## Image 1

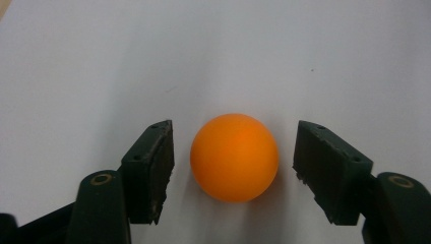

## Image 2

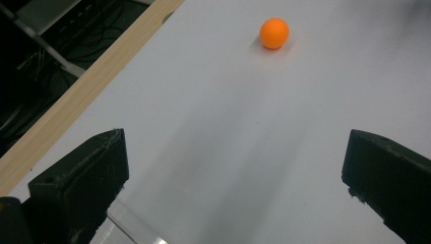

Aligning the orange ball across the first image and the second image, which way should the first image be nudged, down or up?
up
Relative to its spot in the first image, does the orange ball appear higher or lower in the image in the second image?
higher
